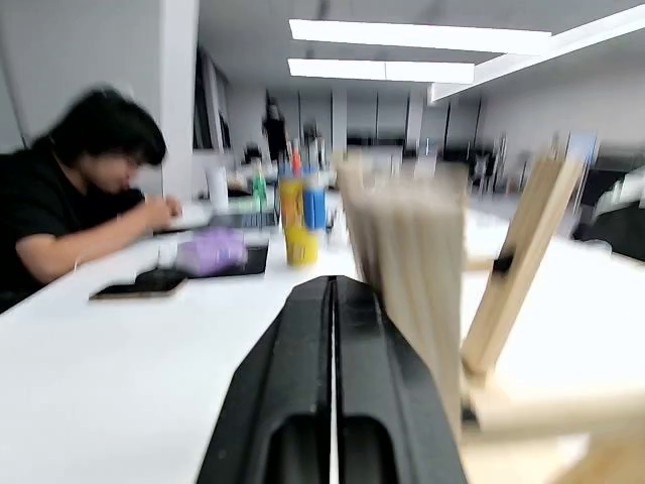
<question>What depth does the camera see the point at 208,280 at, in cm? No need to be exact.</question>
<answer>60 centimeters</answer>
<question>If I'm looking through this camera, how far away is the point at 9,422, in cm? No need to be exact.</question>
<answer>28 centimeters</answer>
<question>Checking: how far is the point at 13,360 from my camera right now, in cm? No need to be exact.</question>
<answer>37 centimeters</answer>
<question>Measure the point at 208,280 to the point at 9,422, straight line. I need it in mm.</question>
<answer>342 millimeters</answer>
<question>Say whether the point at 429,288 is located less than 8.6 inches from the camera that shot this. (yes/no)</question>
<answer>Yes</answer>
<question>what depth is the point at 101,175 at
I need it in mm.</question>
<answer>818 millimeters</answer>
